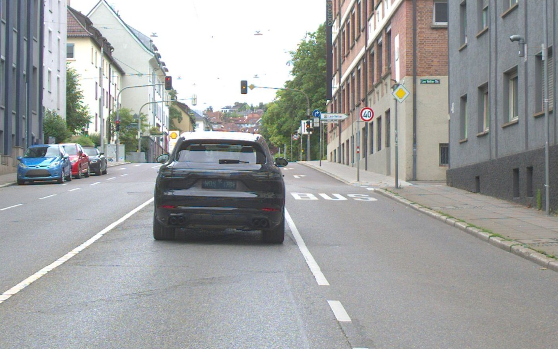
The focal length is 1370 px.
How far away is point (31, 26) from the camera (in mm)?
64613

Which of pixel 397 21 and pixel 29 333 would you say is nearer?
pixel 29 333

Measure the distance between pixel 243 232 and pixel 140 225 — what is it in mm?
4986

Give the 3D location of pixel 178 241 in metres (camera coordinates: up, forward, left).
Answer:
(-0.97, 20.17, 1.48)

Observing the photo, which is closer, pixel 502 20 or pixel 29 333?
pixel 29 333

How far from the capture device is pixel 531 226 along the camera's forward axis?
24.7 metres

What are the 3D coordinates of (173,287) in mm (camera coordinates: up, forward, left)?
(-1170, 14320, 1095)

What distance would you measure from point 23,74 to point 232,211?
44.1 meters

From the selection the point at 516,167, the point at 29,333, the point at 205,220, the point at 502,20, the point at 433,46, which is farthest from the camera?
the point at 433,46

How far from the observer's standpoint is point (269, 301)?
13209 mm

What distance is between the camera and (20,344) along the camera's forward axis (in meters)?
10.2

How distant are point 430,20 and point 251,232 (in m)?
34.6

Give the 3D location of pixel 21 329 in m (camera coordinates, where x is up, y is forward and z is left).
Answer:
(-1.23, 11.03, 2.07)

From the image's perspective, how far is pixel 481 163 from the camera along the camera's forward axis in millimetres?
38163

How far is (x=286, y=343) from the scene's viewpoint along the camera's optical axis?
34.4 feet

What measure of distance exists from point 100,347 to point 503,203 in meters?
22.7

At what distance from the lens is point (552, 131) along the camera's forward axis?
95.0 ft

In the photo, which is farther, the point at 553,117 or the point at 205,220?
the point at 553,117

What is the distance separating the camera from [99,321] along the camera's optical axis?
1153 centimetres

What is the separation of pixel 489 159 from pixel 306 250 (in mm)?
17666

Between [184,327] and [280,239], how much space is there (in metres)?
8.98

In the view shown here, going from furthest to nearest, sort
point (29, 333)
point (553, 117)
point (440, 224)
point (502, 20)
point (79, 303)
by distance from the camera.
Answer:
point (502, 20), point (553, 117), point (440, 224), point (79, 303), point (29, 333)

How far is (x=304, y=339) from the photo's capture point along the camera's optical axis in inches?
420
